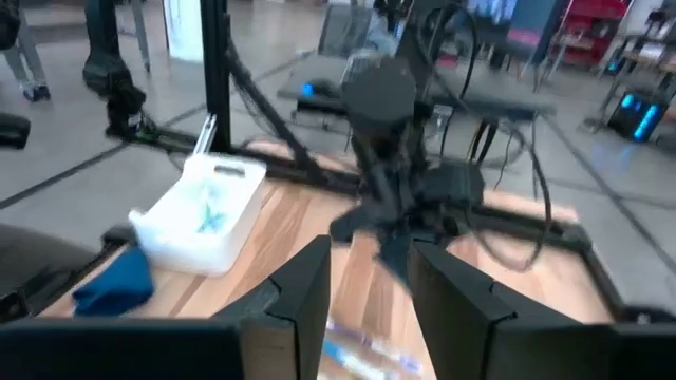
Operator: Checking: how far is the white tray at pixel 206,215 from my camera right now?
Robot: 54.9 centimetres
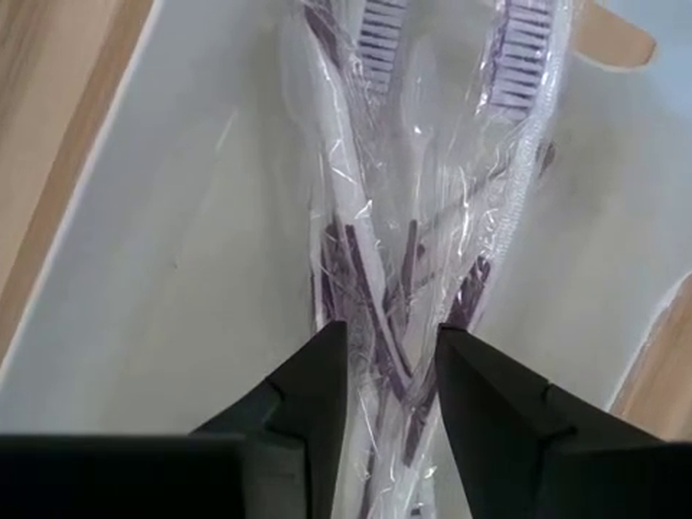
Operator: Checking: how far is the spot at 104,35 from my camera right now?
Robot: 14.9 centimetres
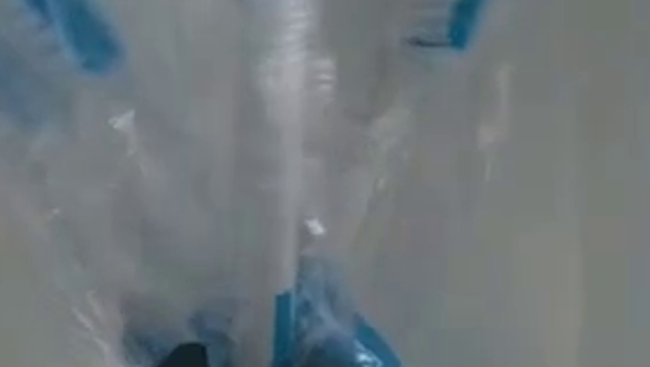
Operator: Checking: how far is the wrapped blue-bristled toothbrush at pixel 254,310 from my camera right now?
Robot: 11.4 centimetres
